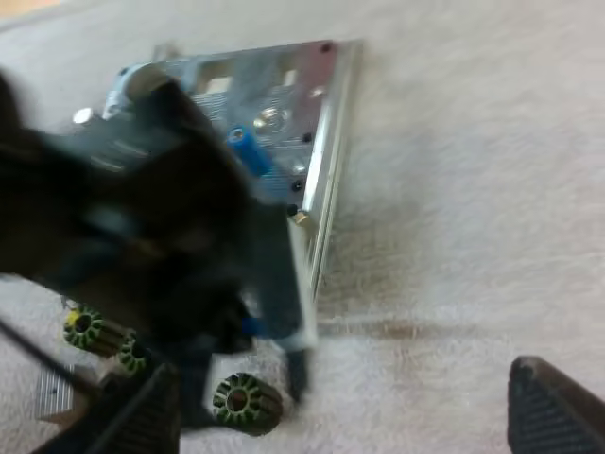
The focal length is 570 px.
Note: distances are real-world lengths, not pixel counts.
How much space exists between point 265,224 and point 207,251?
36 millimetres

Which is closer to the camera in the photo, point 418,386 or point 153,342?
point 153,342

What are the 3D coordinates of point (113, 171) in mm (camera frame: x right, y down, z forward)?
(-80, -26, 236)

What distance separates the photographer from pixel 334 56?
0.513 metres

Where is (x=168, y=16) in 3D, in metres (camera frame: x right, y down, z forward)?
(-0.172, -0.269, 0.710)

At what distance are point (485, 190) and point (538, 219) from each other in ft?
0.157

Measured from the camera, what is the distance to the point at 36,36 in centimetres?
79.0

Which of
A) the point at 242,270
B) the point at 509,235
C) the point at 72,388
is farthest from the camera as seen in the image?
the point at 72,388

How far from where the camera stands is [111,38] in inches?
28.75

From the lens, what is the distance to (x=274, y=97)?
514 millimetres

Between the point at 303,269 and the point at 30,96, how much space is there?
1.926 ft

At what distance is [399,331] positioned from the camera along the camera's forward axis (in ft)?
1.459

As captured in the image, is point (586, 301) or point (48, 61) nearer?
point (586, 301)

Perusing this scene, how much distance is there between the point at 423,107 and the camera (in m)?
0.526

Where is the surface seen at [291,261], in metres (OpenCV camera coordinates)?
(-0.009, 0.013, 0.295)

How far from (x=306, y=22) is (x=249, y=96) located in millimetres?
152

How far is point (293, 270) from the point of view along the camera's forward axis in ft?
0.961

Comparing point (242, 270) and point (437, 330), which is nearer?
point (242, 270)

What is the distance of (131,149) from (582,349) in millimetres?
325

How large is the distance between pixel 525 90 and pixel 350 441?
1.066 ft

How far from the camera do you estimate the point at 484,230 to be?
1.499ft

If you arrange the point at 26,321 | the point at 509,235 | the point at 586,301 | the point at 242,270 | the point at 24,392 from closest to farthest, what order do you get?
the point at 242,270 → the point at 586,301 → the point at 509,235 → the point at 24,392 → the point at 26,321

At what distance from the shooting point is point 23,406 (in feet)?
1.737
